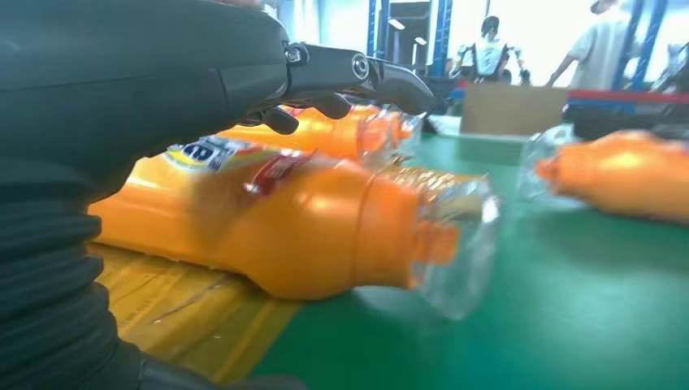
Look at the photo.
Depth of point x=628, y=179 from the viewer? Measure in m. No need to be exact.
That's 0.28 metres.
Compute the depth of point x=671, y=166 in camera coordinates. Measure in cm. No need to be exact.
27 centimetres.
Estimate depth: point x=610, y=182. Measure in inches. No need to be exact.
About 11 inches.
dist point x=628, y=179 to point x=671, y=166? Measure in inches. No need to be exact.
The distance is about 1 inch.
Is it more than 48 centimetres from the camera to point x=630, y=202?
no
